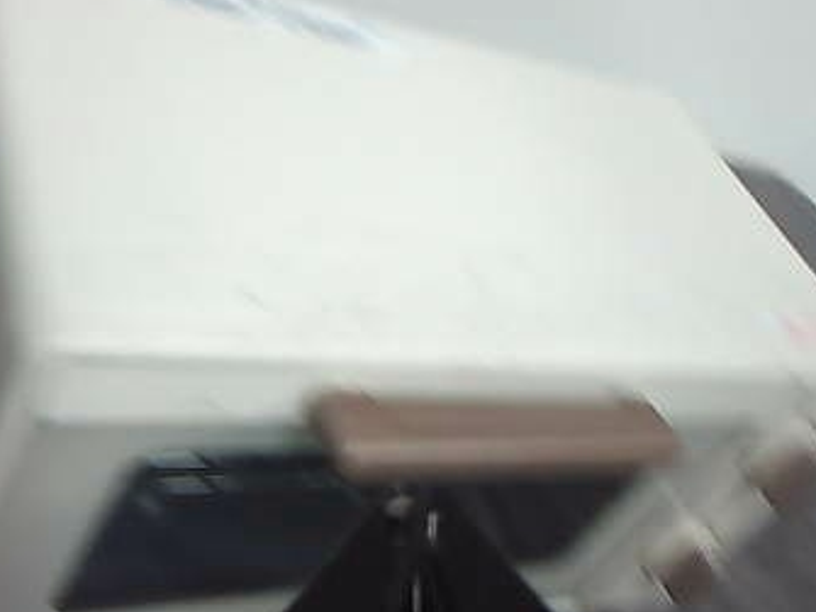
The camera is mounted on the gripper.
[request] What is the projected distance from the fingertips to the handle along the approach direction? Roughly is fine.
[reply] 19 centimetres
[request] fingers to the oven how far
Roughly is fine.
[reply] 23 centimetres
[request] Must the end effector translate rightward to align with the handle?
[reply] yes
